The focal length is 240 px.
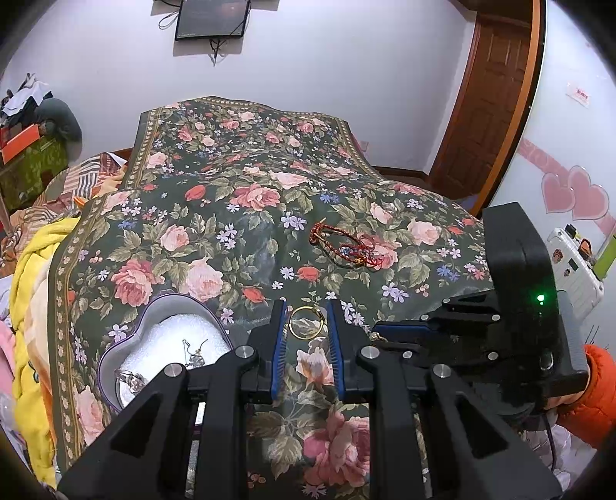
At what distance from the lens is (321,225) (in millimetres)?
265

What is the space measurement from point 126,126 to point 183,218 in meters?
1.466

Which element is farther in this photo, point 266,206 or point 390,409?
point 266,206

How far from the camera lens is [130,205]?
0.241 meters

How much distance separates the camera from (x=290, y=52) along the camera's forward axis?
1.094m

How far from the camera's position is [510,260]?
65mm

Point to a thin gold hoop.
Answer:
(305, 337)

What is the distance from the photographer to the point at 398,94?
1499 mm

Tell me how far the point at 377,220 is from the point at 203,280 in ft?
0.737

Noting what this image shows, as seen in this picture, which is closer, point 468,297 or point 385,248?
point 468,297

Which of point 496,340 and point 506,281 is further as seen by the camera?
point 496,340

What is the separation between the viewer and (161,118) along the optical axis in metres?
0.498

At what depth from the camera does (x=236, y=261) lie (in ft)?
0.735

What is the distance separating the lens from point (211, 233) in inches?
9.27

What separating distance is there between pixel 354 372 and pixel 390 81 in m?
1.967

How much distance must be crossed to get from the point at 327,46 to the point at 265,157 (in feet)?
4.351

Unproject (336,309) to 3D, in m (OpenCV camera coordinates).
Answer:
(0.013, 0.029, 0.110)

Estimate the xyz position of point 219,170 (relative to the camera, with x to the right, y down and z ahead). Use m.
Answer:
(-0.149, -0.128, 0.359)
